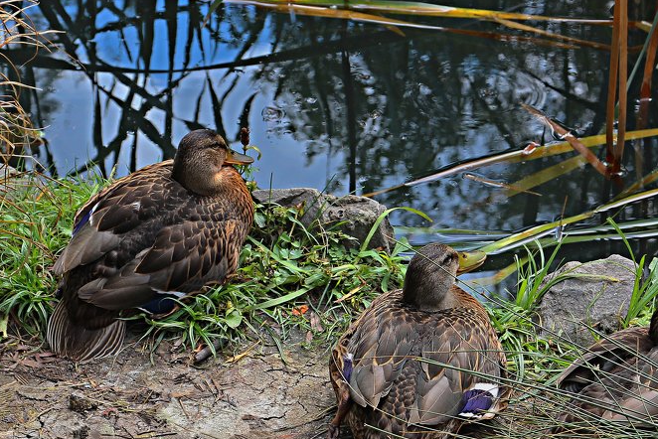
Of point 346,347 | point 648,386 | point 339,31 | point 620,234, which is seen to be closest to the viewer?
point 648,386

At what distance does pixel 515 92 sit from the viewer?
20.0 ft

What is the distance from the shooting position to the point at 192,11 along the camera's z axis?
688 centimetres

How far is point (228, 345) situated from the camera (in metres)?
4.04

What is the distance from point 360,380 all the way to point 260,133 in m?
2.70

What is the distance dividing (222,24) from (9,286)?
3081 millimetres

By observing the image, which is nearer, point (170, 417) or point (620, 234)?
point (170, 417)

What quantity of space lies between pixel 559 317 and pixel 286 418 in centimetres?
119

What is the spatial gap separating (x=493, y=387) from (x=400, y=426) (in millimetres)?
366

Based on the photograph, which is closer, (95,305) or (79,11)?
(95,305)

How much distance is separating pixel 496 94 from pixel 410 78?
1.66 feet

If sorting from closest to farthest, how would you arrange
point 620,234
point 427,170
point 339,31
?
point 620,234
point 427,170
point 339,31

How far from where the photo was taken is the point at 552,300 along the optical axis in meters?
4.30

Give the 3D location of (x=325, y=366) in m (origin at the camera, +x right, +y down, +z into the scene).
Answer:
(-0.01, 0.53, 3.94)

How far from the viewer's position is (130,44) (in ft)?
21.8

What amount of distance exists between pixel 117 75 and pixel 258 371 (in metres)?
2.95

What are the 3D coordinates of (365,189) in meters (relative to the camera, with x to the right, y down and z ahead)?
(0.18, -0.15, 5.47)

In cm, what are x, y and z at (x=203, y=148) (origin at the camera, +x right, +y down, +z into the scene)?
(-49, -27, 432)

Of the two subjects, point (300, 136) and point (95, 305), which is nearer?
point (95, 305)

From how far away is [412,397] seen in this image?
11.1 feet

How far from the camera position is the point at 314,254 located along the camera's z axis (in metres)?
4.43

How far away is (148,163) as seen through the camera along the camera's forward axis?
18.8 feet

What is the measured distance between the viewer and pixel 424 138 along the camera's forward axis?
5810 mm
